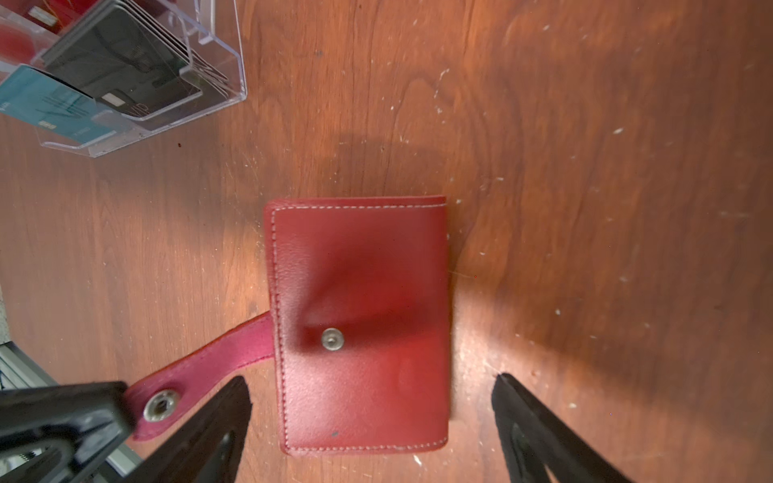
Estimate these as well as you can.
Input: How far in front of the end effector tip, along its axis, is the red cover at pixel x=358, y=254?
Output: About 29 millimeters.
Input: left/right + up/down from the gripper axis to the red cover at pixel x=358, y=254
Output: Left: 3 millimeters and up: 35 millimeters.
